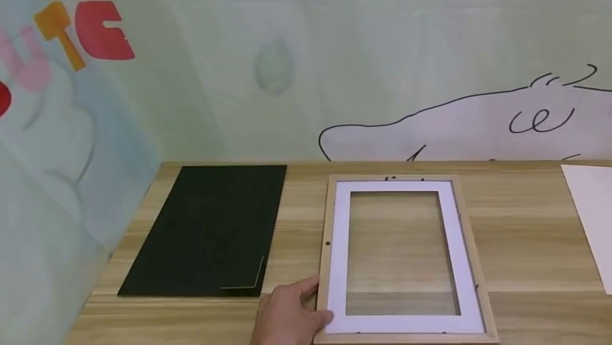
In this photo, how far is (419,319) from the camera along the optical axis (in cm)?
52.1

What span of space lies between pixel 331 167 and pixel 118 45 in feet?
1.324

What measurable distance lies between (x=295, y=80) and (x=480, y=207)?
0.392 meters

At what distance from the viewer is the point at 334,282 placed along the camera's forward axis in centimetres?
57.5

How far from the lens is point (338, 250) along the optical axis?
61.0cm

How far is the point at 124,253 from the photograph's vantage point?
667 millimetres

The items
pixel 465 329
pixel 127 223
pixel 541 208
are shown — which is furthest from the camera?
pixel 127 223

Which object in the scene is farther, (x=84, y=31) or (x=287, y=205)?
(x=287, y=205)

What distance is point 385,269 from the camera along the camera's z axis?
0.590m

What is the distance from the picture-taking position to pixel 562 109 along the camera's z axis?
25.52 inches

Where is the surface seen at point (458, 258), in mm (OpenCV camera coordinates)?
(232, 146, 581)

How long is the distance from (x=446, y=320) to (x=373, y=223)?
7.83 inches

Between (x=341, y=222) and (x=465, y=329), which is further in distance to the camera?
(x=341, y=222)

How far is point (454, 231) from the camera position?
616 mm

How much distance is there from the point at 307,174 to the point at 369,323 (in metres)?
0.329

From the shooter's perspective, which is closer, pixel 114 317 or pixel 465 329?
pixel 465 329

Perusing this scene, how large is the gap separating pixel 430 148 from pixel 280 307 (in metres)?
0.433

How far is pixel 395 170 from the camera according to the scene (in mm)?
727

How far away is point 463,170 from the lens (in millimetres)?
716

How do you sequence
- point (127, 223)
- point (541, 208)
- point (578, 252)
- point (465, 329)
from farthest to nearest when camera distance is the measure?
point (127, 223), point (541, 208), point (578, 252), point (465, 329)

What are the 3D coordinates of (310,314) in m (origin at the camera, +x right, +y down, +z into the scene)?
(0.007, 0.193, 0.493)

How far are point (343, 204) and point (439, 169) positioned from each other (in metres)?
0.202

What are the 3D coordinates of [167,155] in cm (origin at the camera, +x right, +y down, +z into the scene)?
(-26.1, -3.7, 80.0)
